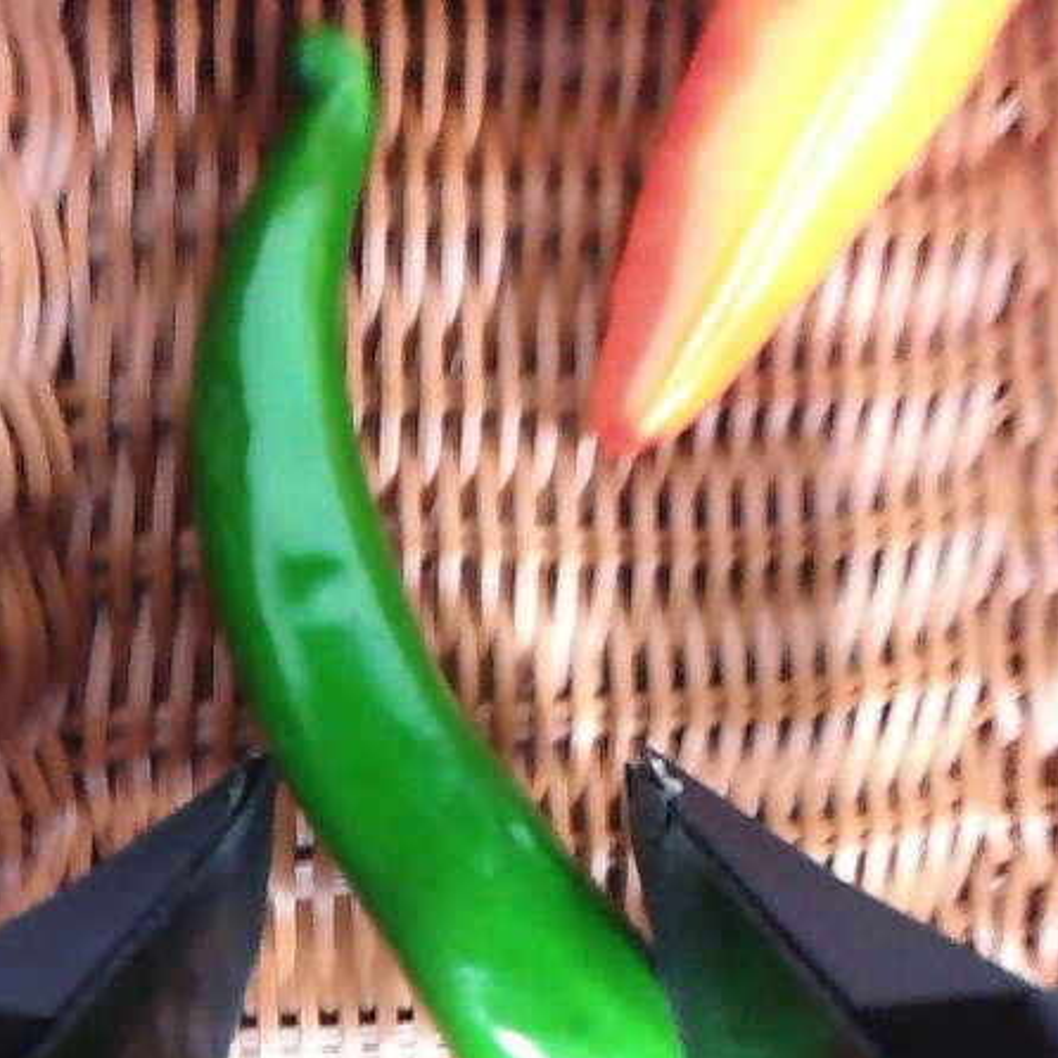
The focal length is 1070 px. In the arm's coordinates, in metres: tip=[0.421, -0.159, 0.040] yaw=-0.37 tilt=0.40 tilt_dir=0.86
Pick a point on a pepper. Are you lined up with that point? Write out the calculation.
Pepper: at (368, 689)
Spot straight below the gripper: (453, 788)
Offset right in the picture ≈ -0.012 m
Offset up in the picture ≈ 0.014 m
Picture right, in the arm's axes = (cos(yaw), sin(yaw)) = (cos(-0.37), sin(-0.37)) = (0.932, -0.362)
Picture up, in the arm's axes = (-sin(yaw), cos(yaw)) = (0.362, 0.932)
Move = offset right * picture right + offset up * picture up = -0.012 * (0.932, -0.362) + 0.014 * (0.362, 0.932) = (-0.006, 0.017) m
Goal = tip + move = (0.421, -0.159) + (-0.006, 0.017) = (0.415, -0.142) m
Distance to move = sqrt((-0.006)^2 + 0.017^2) = 0.018 m
Lined up (within 0.02 m)? 0.018 < 0.02, so yes
